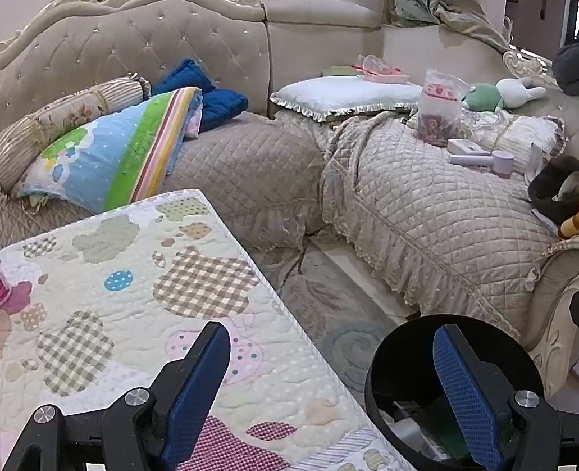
Weighing the soft patchwork quilt cover at x=122, y=327 against the surface at x=199, y=384 for camera distance, the nearer is the surface at x=199, y=384.
The surface at x=503, y=26 sits 141.9 cm from the camera.
Judging by eye, the surface at x=545, y=28 is 196.3 cm from the camera.
Comparing how far the surface at x=545, y=264 and the surface at x=164, y=257 are from the camera, the nearer is the surface at x=164, y=257.
Comparing the surface at x=436, y=415 and the surface at x=305, y=138, the more distant object is the surface at x=305, y=138.
